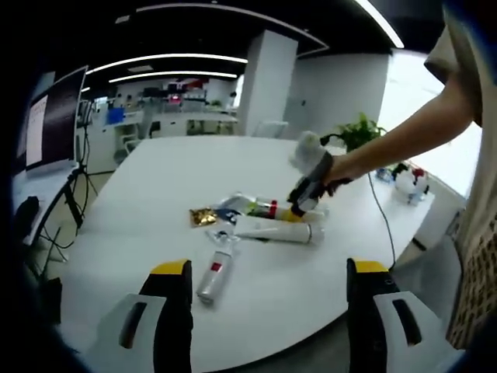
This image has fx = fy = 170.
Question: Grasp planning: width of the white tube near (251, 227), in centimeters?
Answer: 4.2 cm

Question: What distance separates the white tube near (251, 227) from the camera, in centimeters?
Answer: 33.1 cm

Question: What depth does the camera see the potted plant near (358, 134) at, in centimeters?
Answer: 91.3 cm

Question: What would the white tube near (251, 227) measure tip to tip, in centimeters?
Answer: 18.8 cm

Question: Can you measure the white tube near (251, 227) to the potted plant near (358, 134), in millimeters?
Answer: 979 mm

